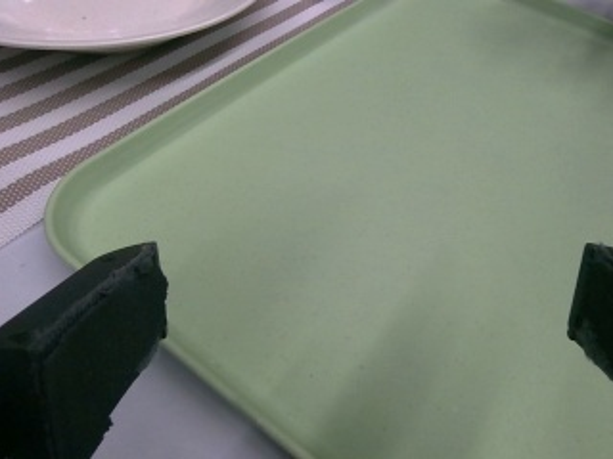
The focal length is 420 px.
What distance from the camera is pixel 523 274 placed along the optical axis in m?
0.178

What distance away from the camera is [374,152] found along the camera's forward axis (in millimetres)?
216

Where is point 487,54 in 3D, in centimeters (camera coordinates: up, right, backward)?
(12.4, 12.8, -28.5)

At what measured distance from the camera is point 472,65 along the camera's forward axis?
0.901ft

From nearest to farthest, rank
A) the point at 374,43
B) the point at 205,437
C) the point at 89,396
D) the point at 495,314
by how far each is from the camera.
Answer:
the point at 89,396 → the point at 205,437 → the point at 495,314 → the point at 374,43

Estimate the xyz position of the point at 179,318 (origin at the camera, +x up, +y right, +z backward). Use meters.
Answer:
(-0.033, -0.046, -0.155)

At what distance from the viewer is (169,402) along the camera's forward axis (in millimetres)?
139

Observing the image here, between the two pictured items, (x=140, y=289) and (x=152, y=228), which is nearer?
(x=140, y=289)

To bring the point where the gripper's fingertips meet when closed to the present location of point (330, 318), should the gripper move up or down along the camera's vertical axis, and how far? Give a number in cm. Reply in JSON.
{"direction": "down", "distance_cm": 2.7}

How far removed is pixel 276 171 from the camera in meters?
0.203

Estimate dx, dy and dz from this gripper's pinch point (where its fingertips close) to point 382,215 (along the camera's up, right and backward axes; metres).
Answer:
(0.014, 0.019, -0.079)

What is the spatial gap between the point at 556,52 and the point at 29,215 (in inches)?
13.57

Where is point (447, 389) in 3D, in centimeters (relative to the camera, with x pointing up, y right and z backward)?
(-5.7, 5.0, -14.6)

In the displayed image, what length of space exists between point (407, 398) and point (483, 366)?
1.31 inches

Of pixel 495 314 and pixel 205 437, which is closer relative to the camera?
pixel 205 437

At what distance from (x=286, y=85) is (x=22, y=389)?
0.710 ft

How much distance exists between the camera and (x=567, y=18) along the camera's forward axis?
321mm

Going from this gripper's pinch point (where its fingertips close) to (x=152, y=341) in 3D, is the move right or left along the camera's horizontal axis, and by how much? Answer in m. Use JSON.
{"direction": "left", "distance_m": 0.046}

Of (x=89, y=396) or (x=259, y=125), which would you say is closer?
(x=89, y=396)

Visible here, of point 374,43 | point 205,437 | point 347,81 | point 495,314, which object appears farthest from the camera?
point 374,43

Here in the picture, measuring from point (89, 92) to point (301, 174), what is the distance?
0.414 feet

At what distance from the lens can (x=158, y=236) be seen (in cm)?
17.6

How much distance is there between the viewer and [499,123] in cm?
24.0

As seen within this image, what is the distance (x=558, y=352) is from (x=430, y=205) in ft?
0.270

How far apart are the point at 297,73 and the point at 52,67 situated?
0.137 m

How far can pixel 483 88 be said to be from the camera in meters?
0.260

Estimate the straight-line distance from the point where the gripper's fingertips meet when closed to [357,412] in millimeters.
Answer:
60
